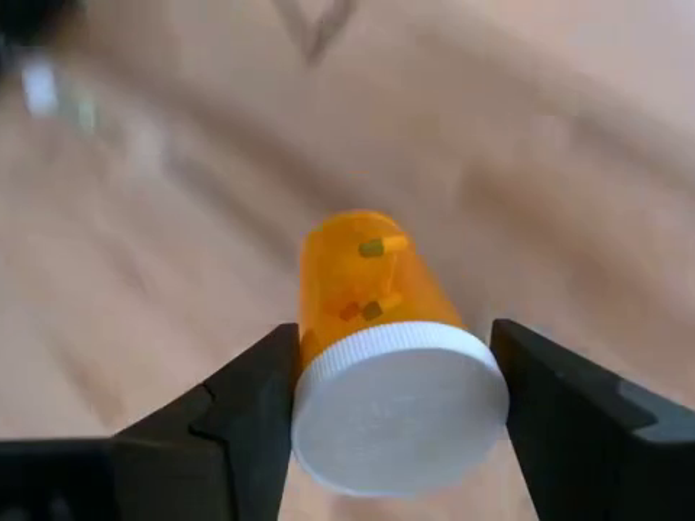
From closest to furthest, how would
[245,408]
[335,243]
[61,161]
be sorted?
1. [245,408]
2. [335,243]
3. [61,161]

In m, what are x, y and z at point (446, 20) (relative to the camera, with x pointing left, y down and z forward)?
(-0.086, -0.209, 0.404)

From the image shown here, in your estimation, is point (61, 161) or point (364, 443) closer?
point (364, 443)

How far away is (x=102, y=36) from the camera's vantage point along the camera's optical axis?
1.566 ft

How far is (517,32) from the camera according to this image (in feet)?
1.279

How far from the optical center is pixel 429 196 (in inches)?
15.16

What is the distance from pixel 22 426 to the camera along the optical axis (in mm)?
431

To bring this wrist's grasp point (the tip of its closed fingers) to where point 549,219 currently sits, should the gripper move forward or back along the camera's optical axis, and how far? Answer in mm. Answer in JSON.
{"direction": "forward", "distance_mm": 254}

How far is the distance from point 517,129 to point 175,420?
1.236 ft

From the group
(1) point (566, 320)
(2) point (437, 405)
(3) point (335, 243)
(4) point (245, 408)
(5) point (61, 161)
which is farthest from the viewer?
(5) point (61, 161)

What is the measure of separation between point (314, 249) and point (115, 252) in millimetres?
369

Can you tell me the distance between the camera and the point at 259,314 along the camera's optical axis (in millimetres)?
401

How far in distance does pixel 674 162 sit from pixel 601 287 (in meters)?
0.111

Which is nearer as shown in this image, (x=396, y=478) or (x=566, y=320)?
(x=396, y=478)

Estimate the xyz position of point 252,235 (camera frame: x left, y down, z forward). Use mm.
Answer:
(83, -22, 413)

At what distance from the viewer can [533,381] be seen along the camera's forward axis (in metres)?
0.081

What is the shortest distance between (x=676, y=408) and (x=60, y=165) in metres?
0.533

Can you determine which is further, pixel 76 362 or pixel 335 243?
pixel 76 362

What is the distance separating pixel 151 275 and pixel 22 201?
0.552ft

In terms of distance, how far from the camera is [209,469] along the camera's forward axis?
0.180 ft

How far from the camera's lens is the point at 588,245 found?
1.162 ft

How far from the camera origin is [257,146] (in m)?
0.424

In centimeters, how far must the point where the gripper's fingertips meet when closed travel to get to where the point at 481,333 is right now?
27.0

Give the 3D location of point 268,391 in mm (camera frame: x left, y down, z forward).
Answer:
(13, 21, 76)

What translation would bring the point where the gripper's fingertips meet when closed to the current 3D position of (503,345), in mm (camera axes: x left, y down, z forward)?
(-19, -1, -15)

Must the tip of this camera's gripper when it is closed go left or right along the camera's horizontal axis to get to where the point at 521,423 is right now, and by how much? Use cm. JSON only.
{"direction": "right", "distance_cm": 2.0}

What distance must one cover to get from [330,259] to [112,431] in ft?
1.266
